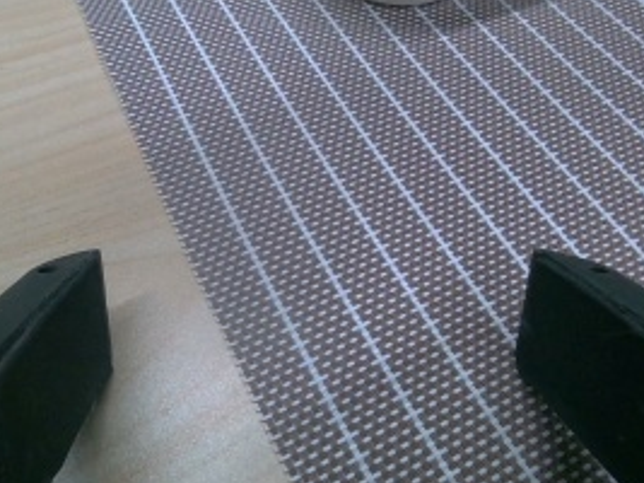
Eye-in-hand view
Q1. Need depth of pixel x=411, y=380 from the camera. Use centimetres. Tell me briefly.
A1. The camera is separated from pixel x=411, y=380 by 10.2 centimetres.

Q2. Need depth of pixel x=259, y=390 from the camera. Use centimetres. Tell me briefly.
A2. The camera is separated from pixel x=259, y=390 by 9.8 centimetres.

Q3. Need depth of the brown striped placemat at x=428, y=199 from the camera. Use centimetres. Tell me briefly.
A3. The camera is separated from the brown striped placemat at x=428, y=199 by 12.4 centimetres.

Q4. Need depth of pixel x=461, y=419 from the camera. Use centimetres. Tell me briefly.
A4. The camera is separated from pixel x=461, y=419 by 10.0 centimetres.

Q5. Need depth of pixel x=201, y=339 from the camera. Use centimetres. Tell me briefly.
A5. The camera is separated from pixel x=201, y=339 by 10.1 centimetres.

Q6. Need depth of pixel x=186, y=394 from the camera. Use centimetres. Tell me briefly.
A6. The camera is separated from pixel x=186, y=394 by 9.6 centimetres.

